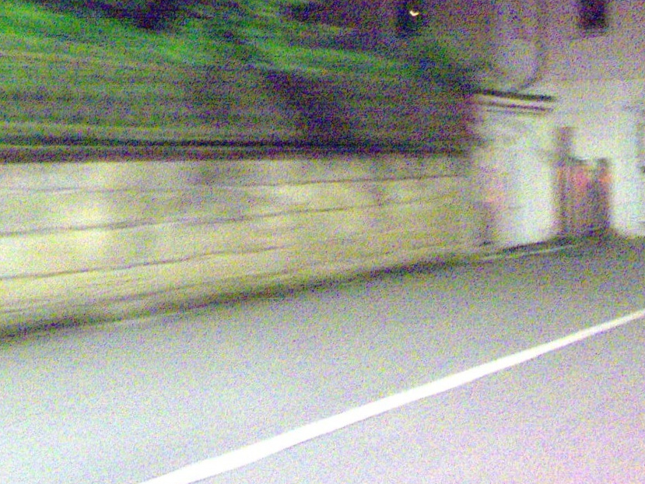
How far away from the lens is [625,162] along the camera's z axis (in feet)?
54.3

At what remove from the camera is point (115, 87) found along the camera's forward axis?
7198 mm

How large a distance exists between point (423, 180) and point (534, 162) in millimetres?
4410

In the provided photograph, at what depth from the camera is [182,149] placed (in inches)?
286

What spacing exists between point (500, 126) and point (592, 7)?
502cm

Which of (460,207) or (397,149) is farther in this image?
(460,207)

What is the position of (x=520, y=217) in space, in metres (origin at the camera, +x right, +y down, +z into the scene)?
(3.23, -0.44, 14.18)

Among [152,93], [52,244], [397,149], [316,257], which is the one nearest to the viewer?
[52,244]

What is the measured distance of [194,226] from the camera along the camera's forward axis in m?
7.45

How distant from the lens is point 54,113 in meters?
6.73

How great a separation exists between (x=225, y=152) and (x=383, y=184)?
9.53ft

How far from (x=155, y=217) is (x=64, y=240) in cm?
102

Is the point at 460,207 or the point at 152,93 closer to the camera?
the point at 152,93

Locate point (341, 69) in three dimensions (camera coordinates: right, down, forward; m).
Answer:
(0.23, -1.99, 9.43)

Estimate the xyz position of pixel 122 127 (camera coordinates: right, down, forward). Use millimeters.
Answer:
(-1796, -990, 6808)

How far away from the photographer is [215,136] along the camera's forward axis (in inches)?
308

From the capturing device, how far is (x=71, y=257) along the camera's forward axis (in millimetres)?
6321

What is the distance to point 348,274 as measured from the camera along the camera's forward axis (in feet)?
31.4

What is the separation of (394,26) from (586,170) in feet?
15.9

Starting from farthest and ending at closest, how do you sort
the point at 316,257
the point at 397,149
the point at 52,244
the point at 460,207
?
the point at 460,207 → the point at 397,149 → the point at 316,257 → the point at 52,244

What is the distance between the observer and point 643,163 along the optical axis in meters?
17.1

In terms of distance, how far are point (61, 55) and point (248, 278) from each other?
3024mm

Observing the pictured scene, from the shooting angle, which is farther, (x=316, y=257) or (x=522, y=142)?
(x=522, y=142)
